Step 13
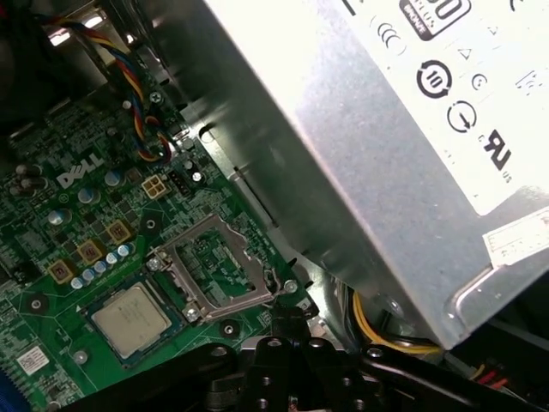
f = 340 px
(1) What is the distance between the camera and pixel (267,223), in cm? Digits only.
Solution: 20.6
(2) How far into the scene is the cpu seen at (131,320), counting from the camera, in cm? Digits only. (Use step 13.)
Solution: 18.5
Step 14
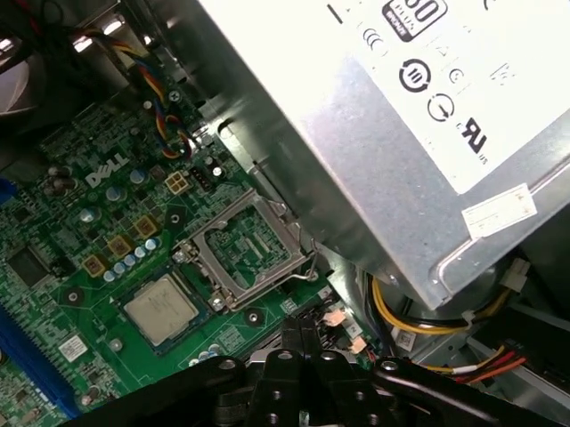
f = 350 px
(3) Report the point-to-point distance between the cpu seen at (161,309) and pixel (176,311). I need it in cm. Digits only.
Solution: 0.9
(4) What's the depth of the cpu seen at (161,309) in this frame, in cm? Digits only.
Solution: 20.3
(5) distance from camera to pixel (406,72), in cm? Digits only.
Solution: 7.0
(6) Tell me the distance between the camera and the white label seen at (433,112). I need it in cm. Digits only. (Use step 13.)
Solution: 5.9
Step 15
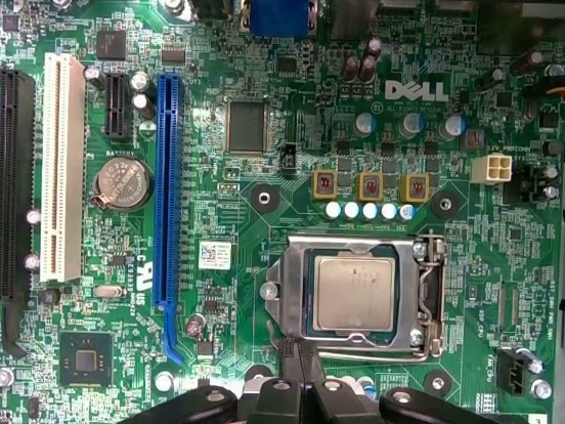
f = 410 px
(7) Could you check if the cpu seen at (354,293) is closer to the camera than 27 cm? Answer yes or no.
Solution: Yes.
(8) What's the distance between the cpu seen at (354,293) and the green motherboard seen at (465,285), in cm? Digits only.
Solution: 4.8
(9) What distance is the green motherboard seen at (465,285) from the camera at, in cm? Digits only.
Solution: 16.8
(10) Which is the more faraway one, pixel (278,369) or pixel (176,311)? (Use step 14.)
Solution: pixel (176,311)
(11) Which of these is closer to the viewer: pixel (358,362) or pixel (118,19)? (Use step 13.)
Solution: pixel (358,362)
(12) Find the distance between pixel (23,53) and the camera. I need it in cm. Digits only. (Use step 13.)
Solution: 11.1
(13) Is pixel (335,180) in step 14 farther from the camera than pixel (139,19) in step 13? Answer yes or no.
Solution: No.
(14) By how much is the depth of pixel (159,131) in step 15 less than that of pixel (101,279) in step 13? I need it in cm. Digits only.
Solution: 3.0
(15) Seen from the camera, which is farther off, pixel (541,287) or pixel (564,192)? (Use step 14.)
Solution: pixel (541,287)
